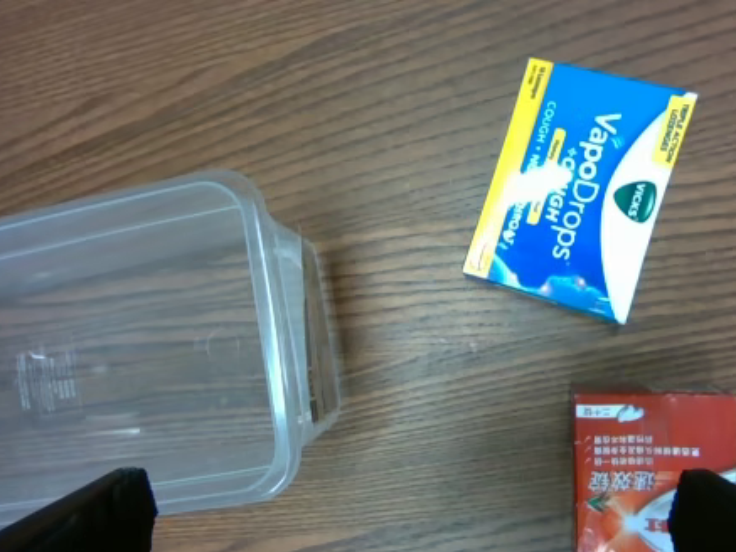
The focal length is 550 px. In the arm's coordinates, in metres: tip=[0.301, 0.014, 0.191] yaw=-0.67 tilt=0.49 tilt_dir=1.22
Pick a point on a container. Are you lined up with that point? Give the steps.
Container: pixel (130, 303)
Going straight down, the gripper lands at: (468, 379)
Offset right in the image ~ -0.207 m
Offset up in the image ~ 0.040 m
Image right, in the arm's axes = (cos(yaw), sin(yaw)) = (cos(-0.67), sin(-0.67)) = (0.784, -0.621)
Image up, in the arm's axes = (-sin(yaw), cos(yaw)) = (0.621, 0.784)
Move = offset right * image right + offset up * image up = -0.207 * (0.784, -0.621) + 0.040 * (0.621, 0.784) = (-0.137, 0.160) m
Target = tip + move = (0.301, 0.014) + (-0.137, 0.160) = (0.164, 0.174) m
Distance to move = sqrt((-0.137)**2 + 0.160**2) = 0.211 m
Lined up (within 0.02 m)? 0.211 >= 0.02, so no
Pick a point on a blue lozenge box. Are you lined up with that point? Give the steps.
Blue lozenge box: pixel (598, 123)
Going straight down, the gripper lands at: (468, 379)
Offset right in the image ~ 0.064 m
Offset up in the image ~ 0.126 m
Image right, in the arm's axes = (cos(yaw), sin(yaw)) = (cos(-0.67), sin(-0.67)) = (0.784, -0.621)
Image up, in the arm's axes = (-sin(yaw), cos(yaw)) = (0.621, 0.784)
Move = offset right * image right + offset up * image up = 0.064 * (0.784, -0.621) + 0.126 * (0.621, 0.784) = (0.128, 0.059) m
Target = tip + move = (0.301, 0.014) + (0.128, 0.059) = (0.429, 0.073) m
Distance to move = sqrt(0.128**2 + 0.059**2) = 0.141 m
Lined up (within 0.02 m)? 0.141 >= 0.02, so no
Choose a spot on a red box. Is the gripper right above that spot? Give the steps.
Red box: pixel (647, 435)
Going straight down, the gripper lands at: (468, 379)
Offset right in the image ~ 0.085 m
Offset up in the image ~ -0.020 m
Image right, in the arm's axes = (cos(yaw), sin(yaw)) = (cos(-0.67), sin(-0.67)) = (0.784, -0.621)
Image up, in the arm's axes = (-sin(yaw), cos(yaw)) = (0.621, 0.784)
Move = offset right * image right + offset up * image up = 0.085 * (0.784, -0.621) + (-0.020) * (0.621, 0.784) = (0.054, -0.068) m
Target = tip + move = (0.301, 0.014) + (0.054, -0.068) = (0.355, -0.054) m
Distance to move = sqrt(0.054**2 + (-0.068)**2) = 0.087 m
Lined up (within 0.02 m)? 0.087 >= 0.02, so no
